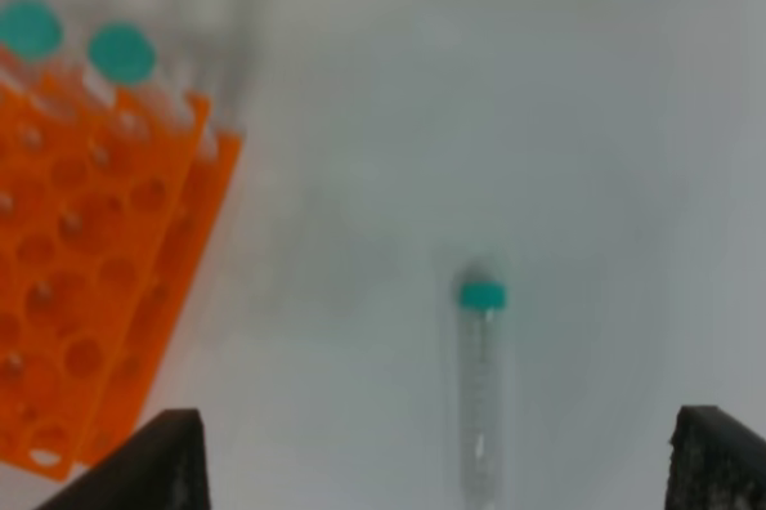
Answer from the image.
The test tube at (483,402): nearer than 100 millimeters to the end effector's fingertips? No.
